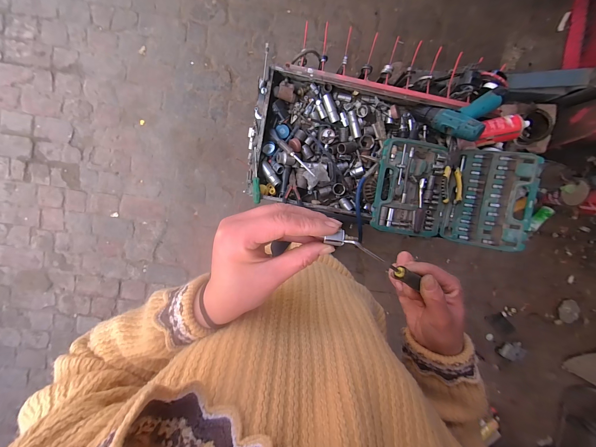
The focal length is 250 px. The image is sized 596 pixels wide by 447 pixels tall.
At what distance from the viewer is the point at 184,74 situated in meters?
1.285

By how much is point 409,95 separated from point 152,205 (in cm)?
132.6

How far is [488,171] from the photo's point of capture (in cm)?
63.2

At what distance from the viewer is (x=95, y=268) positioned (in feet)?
4.557

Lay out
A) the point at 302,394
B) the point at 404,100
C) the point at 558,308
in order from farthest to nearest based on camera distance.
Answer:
the point at 558,308, the point at 404,100, the point at 302,394

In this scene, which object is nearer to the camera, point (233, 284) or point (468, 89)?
point (233, 284)

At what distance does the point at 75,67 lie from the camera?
4.196 ft

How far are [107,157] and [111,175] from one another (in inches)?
3.99

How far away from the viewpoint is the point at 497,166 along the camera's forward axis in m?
0.627

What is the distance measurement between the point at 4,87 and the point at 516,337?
3195mm

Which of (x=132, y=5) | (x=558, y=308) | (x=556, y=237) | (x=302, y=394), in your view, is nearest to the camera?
(x=302, y=394)

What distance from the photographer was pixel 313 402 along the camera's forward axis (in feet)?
0.653

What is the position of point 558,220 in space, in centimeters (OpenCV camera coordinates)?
(136.3, -1.6, 131.0)

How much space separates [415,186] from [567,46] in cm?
128.1

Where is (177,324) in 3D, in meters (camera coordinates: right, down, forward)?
(-0.113, 0.094, 0.234)

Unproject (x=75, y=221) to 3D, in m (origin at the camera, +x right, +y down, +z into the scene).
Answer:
(-1.212, -0.011, 1.367)

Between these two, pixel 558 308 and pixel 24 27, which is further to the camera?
pixel 558 308

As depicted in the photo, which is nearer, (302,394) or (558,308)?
(302,394)

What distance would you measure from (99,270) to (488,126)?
1.820 meters

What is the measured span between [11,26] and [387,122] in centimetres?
191.2

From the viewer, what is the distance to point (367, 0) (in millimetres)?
1234

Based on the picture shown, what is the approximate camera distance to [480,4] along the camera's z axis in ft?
3.989

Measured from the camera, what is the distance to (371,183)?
2.221ft
